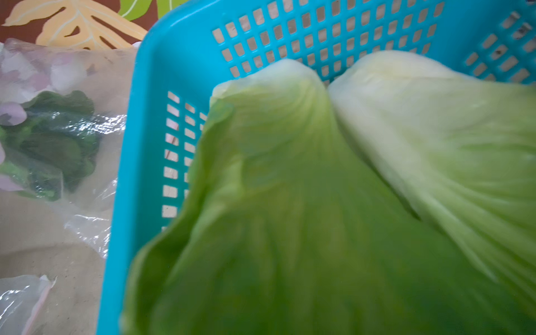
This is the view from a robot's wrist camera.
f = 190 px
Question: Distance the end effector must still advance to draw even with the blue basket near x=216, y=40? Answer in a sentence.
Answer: The forward offset of the blue basket near x=216, y=40 from the gripper's fingertips along the gripper's pointing direction is 10.6 cm.

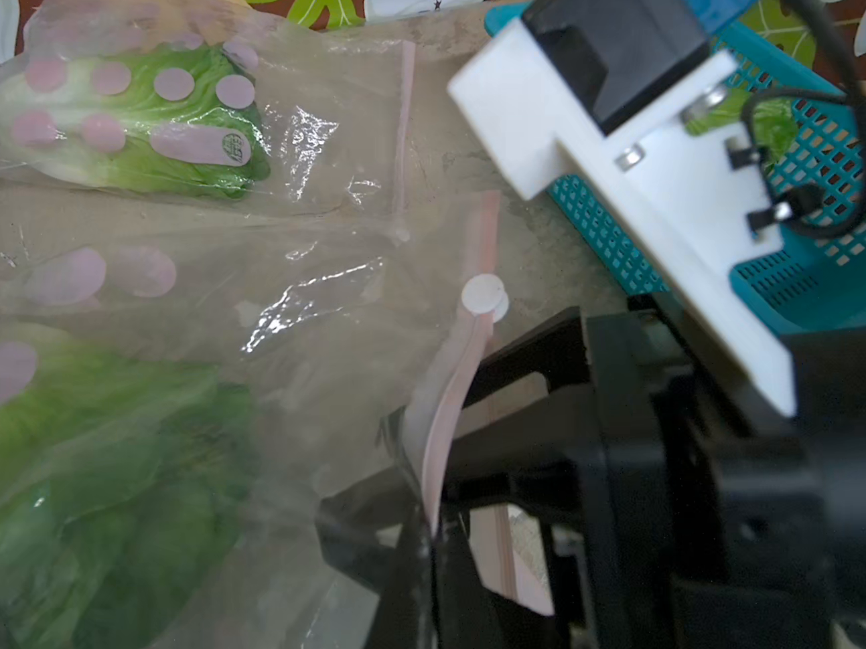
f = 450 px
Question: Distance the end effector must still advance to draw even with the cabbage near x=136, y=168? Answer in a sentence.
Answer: The forward offset of the cabbage near x=136, y=168 from the gripper's fingertips along the gripper's pointing direction is 26.7 cm.

